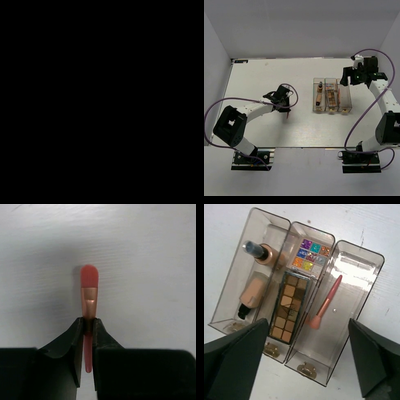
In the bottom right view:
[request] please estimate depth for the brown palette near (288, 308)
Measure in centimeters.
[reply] From the lens, the brown palette near (288, 308) is about 30.0 centimetres away.
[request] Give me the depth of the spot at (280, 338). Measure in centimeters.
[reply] The spot at (280, 338) is at a depth of 30.9 centimetres.
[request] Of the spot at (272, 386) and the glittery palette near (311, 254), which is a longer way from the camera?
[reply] Of the spot at (272, 386) and the glittery palette near (311, 254), the camera is farther from the spot at (272, 386).
